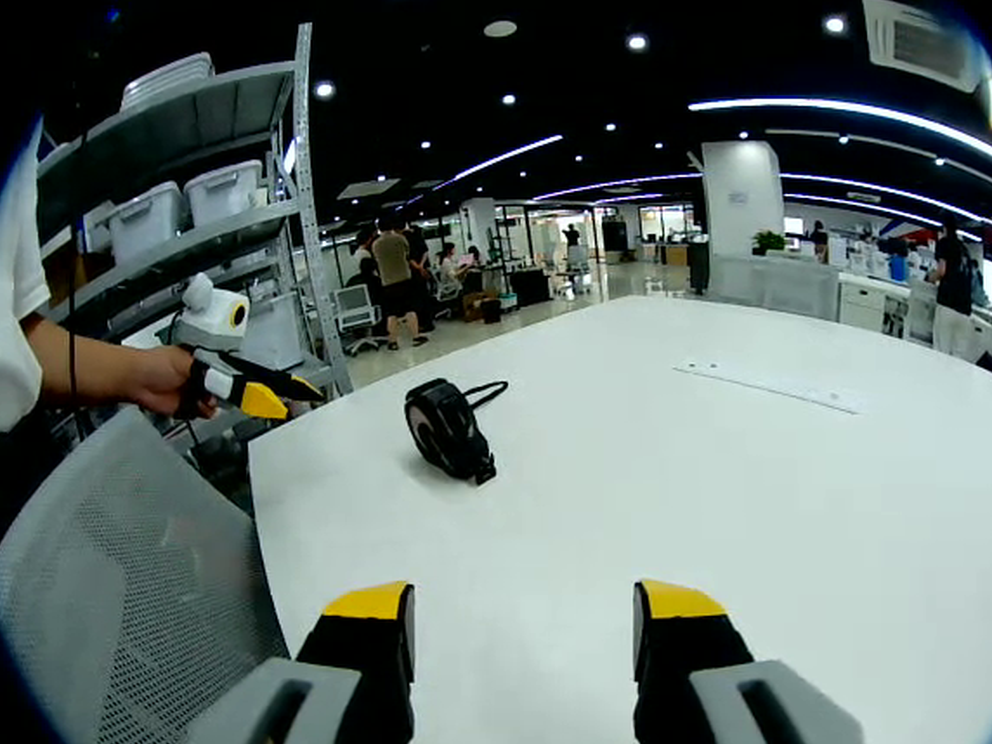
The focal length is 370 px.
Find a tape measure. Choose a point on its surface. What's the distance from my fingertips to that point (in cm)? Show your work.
Where the fingertips would meet: at (537, 579), depth ≈ 12.5 cm
Tape measure: at (446, 427), depth ≈ 32.6 cm
Forward = object depth − fingertip depth = 32.6 − 12.5 = 20.1 cm
Right of the fingertips ≈ -7.6 cm
Down from the fingertips ≈ -4.8 cm
Straight-line distance = √(forward² + right² + down²) = √(20.1² + (-7.6)² + (-4.8)²) = 22.0 cm
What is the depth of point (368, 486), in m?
0.350
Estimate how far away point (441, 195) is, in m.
5.213
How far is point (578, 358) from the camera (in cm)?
62.7
